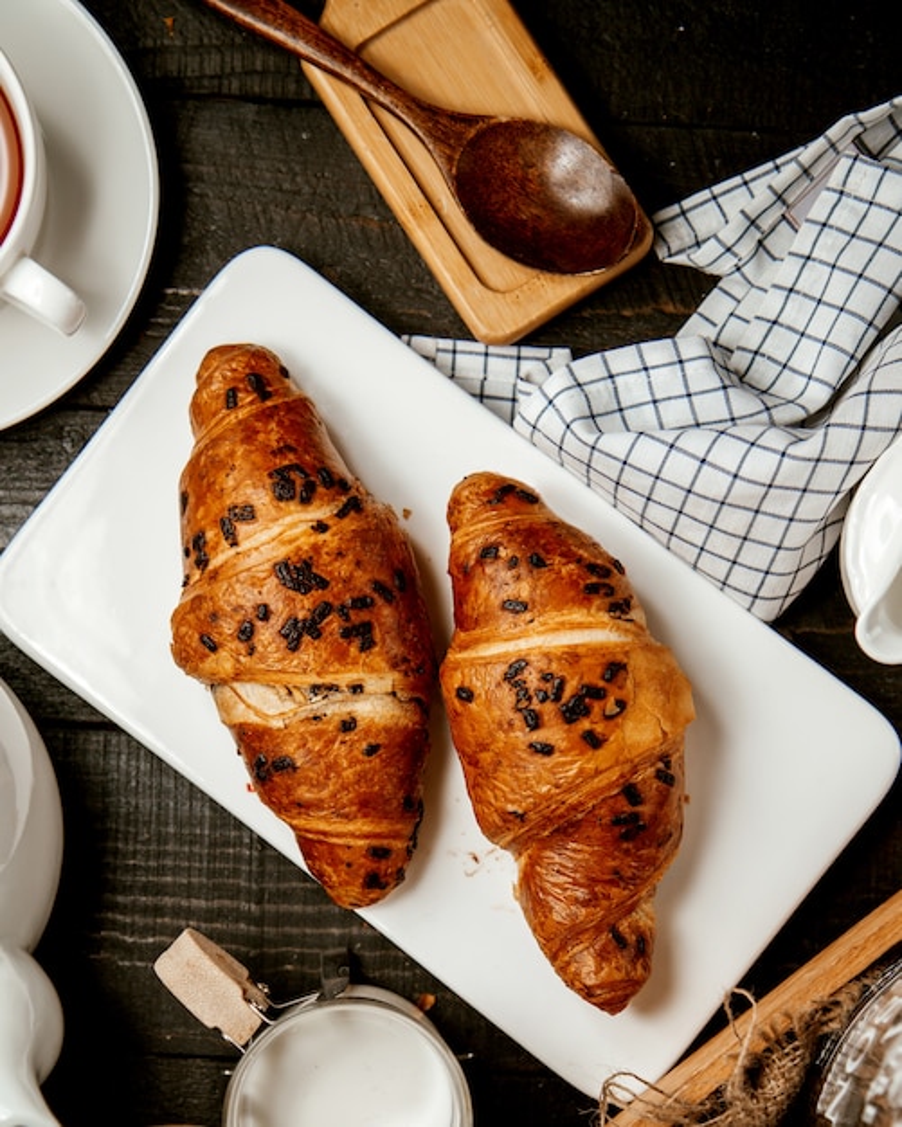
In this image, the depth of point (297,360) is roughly 57.3 cm.
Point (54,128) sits 56.5 cm from the camera.
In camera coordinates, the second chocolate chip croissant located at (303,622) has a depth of 52.9 cm.
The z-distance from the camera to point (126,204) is 56.8 cm.
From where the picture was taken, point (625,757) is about 52.8 cm away.
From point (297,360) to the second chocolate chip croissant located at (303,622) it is 8.9 cm.
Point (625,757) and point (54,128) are 24.8 cm apart.
